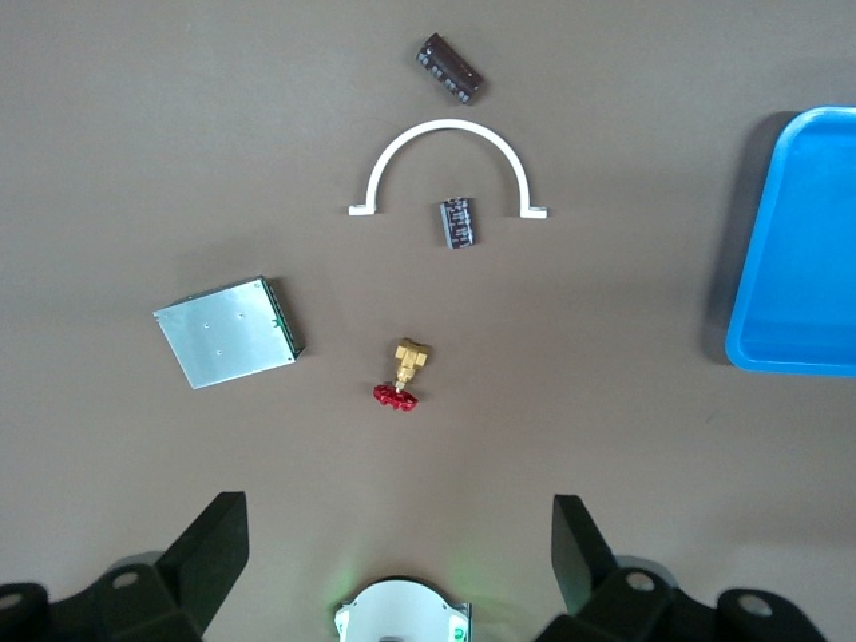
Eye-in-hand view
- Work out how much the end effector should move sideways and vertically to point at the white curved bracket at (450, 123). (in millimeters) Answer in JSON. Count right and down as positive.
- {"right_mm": 27, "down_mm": -225}
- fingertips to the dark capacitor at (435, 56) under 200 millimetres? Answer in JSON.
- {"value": false}
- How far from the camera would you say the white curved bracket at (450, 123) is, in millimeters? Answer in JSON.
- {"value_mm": 489}
